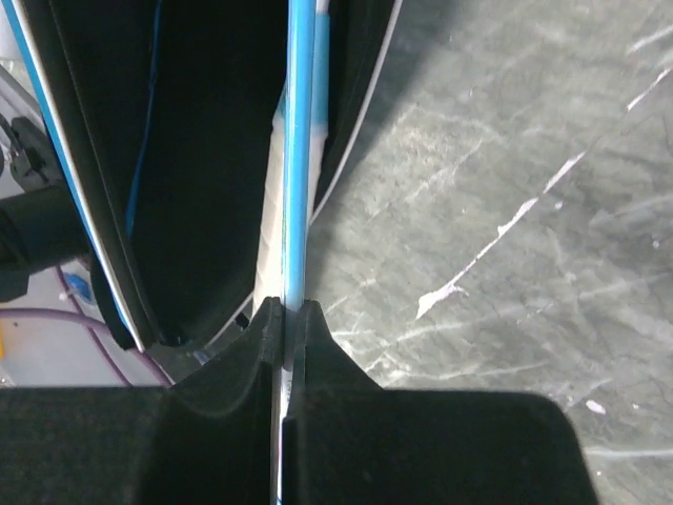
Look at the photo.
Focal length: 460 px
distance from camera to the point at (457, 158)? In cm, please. 20.5 centimetres
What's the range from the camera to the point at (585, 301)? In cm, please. 20.0 centimetres
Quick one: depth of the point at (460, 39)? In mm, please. 187 millimetres
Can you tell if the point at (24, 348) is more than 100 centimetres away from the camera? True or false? false
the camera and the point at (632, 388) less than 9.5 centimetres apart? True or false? false
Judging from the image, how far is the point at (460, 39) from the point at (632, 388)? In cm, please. 16.6 centimetres
